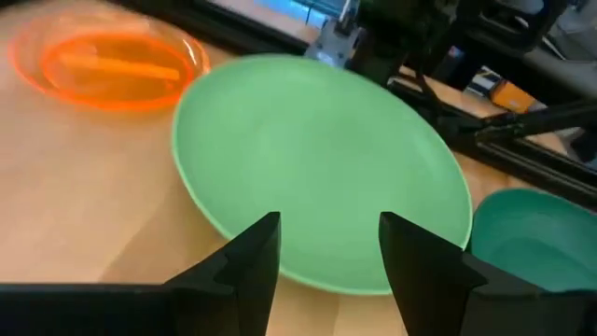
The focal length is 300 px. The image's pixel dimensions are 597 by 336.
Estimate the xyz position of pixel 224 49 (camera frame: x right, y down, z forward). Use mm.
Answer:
(-88, -139, 344)

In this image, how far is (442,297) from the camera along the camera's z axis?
67mm

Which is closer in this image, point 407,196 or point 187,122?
point 187,122

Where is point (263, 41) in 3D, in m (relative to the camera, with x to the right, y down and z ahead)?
(-0.044, -0.153, 0.355)

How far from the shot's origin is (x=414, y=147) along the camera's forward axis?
0.910 feet

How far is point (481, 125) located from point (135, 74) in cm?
37.0

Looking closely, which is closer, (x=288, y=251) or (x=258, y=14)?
(x=288, y=251)

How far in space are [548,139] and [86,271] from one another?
53.1 cm

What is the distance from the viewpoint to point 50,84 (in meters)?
0.24

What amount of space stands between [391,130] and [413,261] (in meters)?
0.22

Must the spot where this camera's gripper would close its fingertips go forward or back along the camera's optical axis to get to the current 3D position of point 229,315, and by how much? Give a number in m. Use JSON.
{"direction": "back", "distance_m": 0.056}

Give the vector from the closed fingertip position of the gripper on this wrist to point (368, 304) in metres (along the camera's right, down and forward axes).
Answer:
(0.035, 0.069, 0.090)

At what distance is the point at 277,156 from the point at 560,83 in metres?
0.57

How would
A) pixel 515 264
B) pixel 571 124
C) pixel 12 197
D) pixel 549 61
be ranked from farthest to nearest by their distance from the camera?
pixel 549 61, pixel 571 124, pixel 515 264, pixel 12 197

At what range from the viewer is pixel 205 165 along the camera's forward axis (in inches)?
8.40

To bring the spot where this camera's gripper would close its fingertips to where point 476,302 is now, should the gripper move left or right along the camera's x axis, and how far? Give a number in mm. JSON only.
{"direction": "right", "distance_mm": 23}

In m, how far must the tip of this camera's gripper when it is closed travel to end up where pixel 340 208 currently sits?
0.14

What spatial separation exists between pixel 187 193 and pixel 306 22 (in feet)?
1.01

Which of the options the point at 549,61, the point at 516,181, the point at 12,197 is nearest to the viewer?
the point at 12,197

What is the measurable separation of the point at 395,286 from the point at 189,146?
161 mm

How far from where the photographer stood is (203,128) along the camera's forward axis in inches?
8.79

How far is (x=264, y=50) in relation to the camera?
346 millimetres

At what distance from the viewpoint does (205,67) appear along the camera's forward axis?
30.4 cm

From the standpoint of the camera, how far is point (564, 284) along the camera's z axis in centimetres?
25.6

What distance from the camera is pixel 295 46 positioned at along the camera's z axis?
353 millimetres

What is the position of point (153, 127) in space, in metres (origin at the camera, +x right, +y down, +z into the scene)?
(-0.119, -0.035, 0.242)

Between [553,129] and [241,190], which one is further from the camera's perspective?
[553,129]
